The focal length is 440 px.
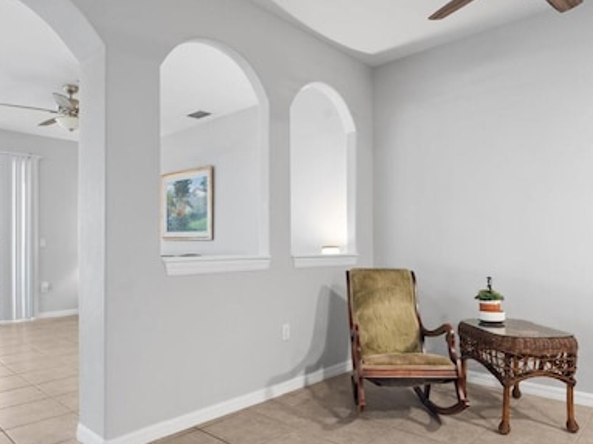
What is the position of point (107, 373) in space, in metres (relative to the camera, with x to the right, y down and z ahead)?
(-0.98, 0.78, 2.18)

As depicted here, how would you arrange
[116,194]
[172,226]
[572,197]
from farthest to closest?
[172,226]
[572,197]
[116,194]

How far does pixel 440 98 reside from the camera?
383 centimetres

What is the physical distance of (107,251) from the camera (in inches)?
87.5

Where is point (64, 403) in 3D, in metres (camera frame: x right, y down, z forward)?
(-1.60, 1.25, 2.89)

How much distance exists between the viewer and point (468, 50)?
3.70 m

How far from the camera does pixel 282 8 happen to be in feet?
10.4

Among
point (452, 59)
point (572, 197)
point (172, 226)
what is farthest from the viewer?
point (172, 226)

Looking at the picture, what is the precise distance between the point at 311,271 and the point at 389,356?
0.96m

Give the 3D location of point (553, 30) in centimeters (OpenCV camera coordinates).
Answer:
(180, -134, 331)

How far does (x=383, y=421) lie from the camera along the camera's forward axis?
268 cm

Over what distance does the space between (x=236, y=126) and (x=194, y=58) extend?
1.78 metres

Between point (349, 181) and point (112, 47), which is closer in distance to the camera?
point (112, 47)

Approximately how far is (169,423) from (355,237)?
222cm

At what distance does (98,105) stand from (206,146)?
155 inches

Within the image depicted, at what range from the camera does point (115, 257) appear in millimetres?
2253

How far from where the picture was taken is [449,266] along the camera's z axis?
371cm

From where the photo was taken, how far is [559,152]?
10.6 feet

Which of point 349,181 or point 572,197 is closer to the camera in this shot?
point 572,197

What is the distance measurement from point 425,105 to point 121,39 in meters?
2.55

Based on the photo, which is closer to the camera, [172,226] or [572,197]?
[572,197]

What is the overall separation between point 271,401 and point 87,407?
122 centimetres

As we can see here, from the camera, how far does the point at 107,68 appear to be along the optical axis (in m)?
2.28
